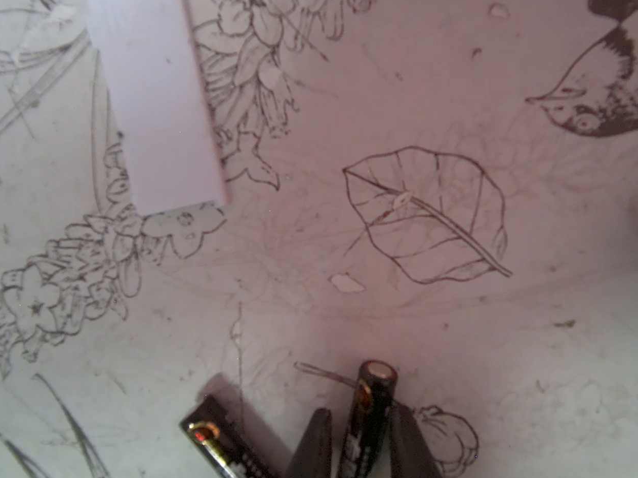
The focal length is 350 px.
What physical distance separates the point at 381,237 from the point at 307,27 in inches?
2.15

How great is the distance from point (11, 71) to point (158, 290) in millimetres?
69

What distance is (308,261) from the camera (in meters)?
0.096

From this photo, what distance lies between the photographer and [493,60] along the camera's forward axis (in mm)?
83

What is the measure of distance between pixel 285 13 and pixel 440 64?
42 mm

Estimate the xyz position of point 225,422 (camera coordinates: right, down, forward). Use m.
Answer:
(-0.025, 0.047, 0.099)

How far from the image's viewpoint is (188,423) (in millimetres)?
98

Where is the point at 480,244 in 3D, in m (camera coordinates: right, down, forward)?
(0.043, 0.001, 0.088)

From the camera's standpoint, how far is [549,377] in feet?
0.288

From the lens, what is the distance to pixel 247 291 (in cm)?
10.0

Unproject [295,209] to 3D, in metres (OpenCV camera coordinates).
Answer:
(-0.006, -0.008, 0.096)

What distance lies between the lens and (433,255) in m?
0.090

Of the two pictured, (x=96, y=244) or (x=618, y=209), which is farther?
(x=96, y=244)

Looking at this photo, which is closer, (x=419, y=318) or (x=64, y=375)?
(x=419, y=318)

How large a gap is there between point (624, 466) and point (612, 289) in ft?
0.152

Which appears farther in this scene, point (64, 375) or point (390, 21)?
point (64, 375)

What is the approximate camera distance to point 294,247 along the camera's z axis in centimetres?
9.7

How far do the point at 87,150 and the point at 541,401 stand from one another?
141 mm

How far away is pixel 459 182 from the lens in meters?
0.087

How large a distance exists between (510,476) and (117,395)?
115 mm

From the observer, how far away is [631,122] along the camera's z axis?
0.256ft
